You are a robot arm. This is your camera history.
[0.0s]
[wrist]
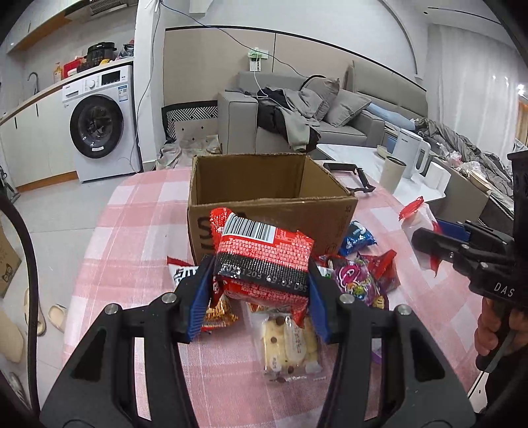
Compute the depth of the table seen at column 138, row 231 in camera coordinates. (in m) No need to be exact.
About 0.4m.
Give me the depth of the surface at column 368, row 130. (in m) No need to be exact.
About 2.1m.
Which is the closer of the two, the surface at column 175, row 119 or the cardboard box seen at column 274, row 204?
The cardboard box seen at column 274, row 204.
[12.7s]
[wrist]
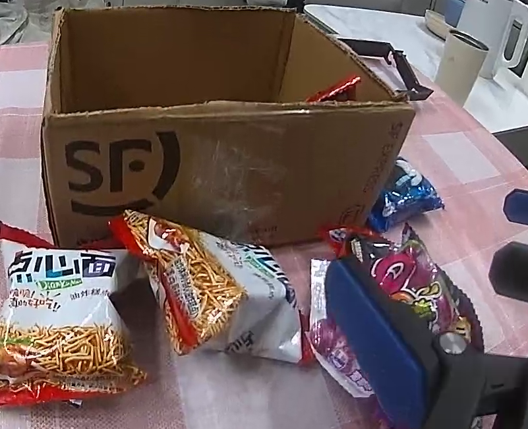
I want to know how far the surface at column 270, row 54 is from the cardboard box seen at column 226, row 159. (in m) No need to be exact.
About 0.2m.
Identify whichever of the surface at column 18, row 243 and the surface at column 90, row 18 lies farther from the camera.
The surface at column 90, row 18.
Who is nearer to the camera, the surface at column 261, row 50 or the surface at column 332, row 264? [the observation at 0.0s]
The surface at column 332, row 264.
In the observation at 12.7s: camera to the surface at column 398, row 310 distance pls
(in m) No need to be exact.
About 0.1m.
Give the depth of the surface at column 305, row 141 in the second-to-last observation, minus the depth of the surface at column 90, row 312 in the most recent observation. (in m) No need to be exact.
1.3m.
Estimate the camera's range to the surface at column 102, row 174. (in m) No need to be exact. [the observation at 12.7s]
About 0.2m.
